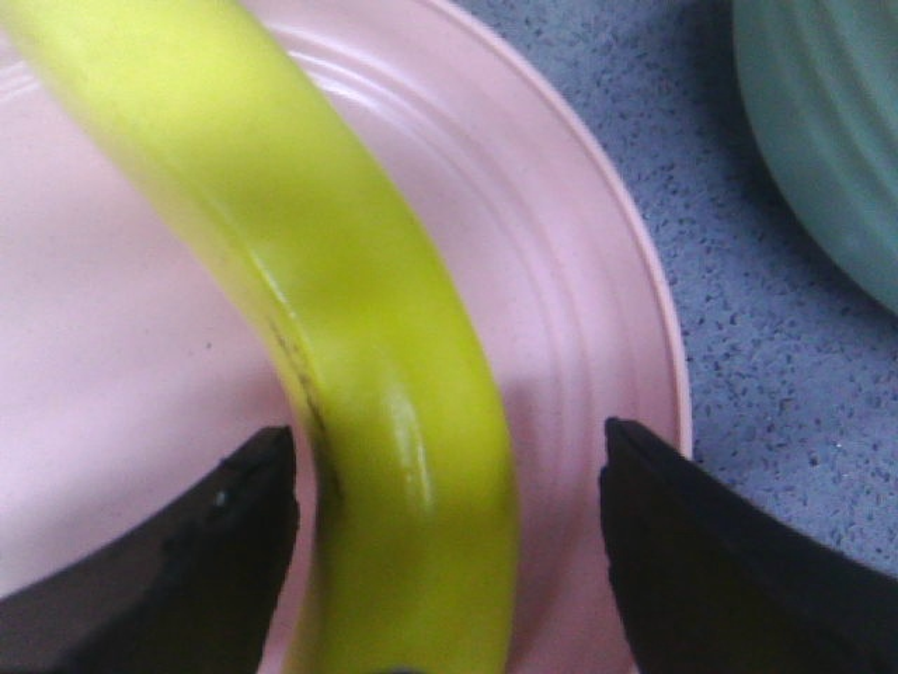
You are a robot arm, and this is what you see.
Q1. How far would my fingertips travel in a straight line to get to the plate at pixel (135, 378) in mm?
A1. 73

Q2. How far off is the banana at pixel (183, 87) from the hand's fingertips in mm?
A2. 79

